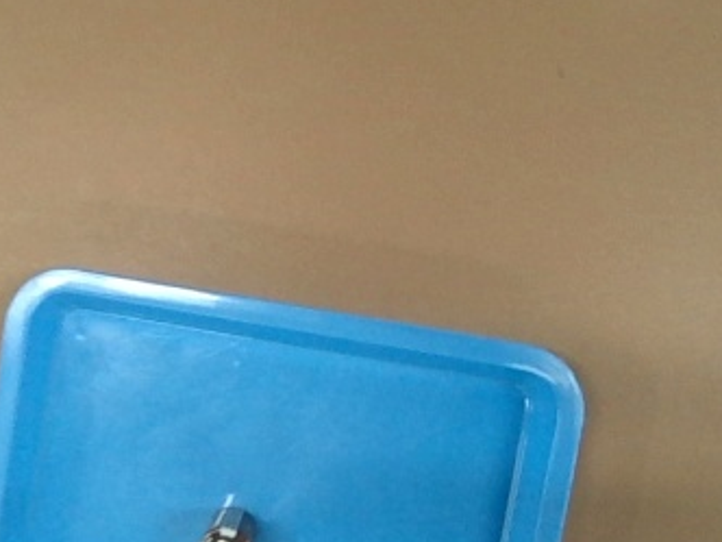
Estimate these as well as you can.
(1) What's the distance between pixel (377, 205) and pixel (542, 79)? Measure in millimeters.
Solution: 120 mm.
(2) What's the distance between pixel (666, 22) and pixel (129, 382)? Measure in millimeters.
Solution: 378 mm.
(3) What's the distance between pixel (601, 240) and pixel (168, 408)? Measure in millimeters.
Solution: 274 mm.
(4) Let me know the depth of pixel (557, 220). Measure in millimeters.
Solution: 515 mm.
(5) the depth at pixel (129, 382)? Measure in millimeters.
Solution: 494 mm.
